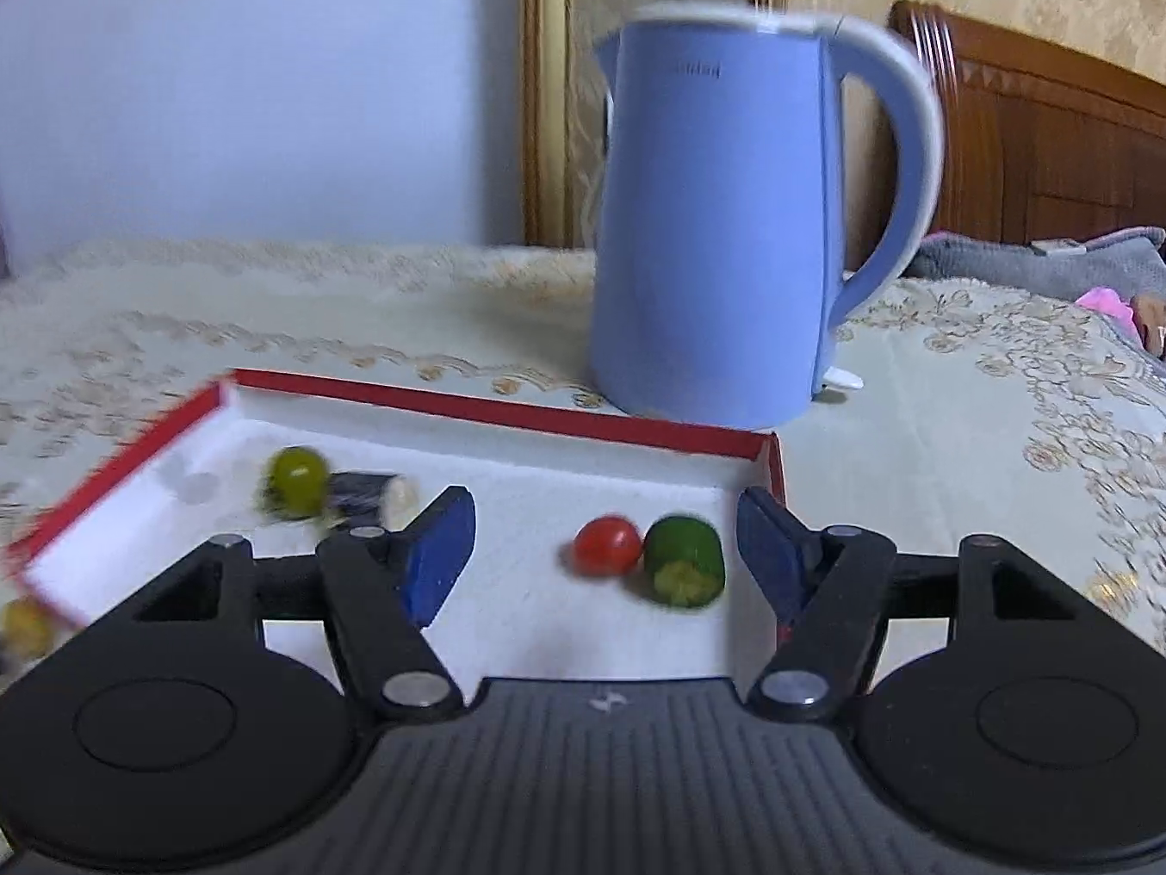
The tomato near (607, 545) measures 30 mm across.
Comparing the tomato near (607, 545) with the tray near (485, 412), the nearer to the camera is the tomato.
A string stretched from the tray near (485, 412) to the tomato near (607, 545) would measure 107 mm.
